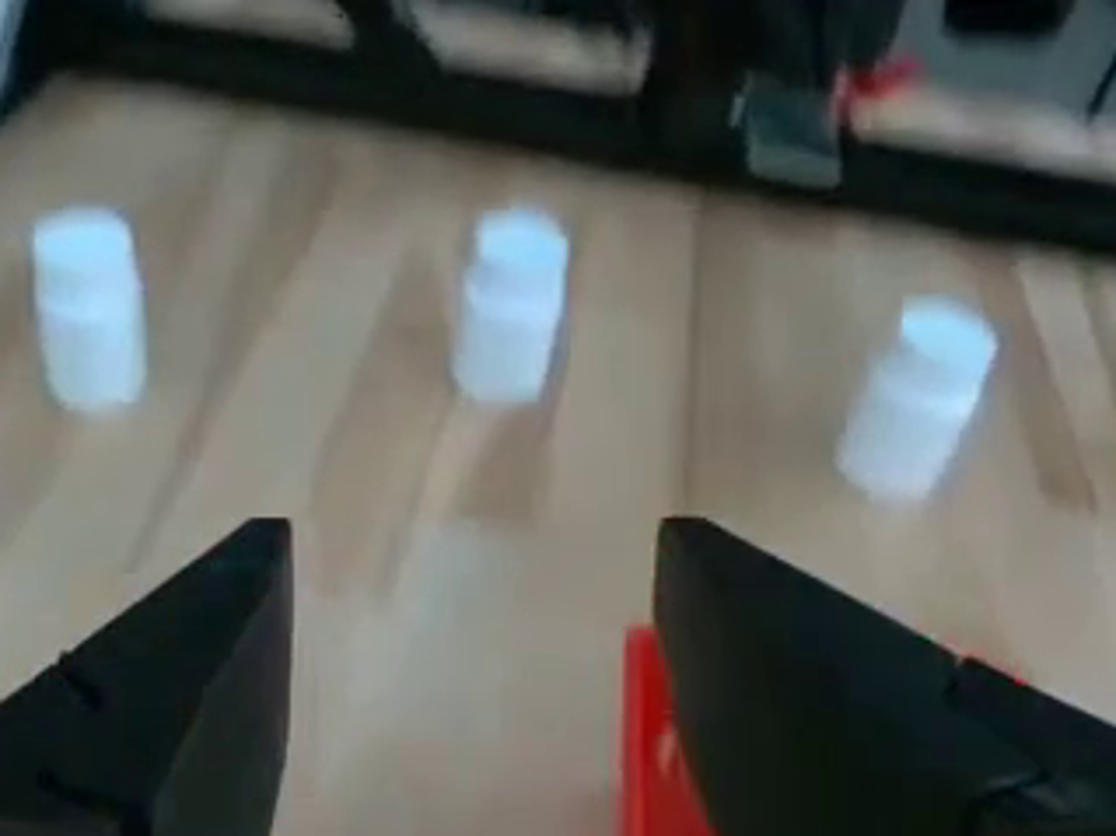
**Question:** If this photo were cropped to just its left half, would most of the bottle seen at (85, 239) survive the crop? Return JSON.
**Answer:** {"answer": "yes"}

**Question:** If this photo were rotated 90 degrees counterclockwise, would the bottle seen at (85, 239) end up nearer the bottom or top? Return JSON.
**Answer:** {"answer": "bottom"}

